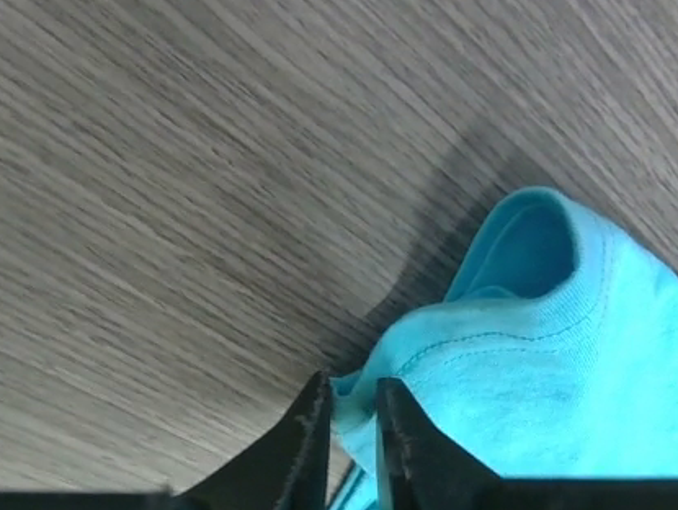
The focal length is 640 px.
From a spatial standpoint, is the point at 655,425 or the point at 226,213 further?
the point at 655,425

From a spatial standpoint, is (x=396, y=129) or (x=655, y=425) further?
(x=655, y=425)

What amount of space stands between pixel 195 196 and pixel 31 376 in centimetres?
5.0

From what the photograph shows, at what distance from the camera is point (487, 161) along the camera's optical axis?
0.143m

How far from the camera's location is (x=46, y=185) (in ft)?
0.399

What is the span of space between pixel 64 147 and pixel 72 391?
0.050 m

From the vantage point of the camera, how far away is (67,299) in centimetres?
12.9

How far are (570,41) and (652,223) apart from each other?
0.052 meters

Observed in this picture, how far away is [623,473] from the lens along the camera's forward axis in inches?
6.74

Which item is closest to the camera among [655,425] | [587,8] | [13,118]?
[13,118]

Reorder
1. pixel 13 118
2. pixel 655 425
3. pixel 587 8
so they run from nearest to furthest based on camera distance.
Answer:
pixel 13 118 → pixel 587 8 → pixel 655 425

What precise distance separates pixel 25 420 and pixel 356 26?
10.5 centimetres

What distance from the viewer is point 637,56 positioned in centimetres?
14.5

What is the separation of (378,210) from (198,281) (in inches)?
1.61

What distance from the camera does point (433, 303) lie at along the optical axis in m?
0.151

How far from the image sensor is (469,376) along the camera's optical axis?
0.145 m

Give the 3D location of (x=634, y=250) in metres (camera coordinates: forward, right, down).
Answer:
(0.150, 0.071, -0.001)

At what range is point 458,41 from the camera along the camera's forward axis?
0.438 feet

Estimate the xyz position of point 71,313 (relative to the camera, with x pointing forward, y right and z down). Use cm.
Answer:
(13.0, -5.3, 1.2)

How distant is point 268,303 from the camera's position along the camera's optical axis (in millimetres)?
140

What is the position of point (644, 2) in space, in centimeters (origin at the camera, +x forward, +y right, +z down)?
(14.1, 6.7, -5.5)

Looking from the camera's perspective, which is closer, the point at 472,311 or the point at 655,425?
the point at 472,311
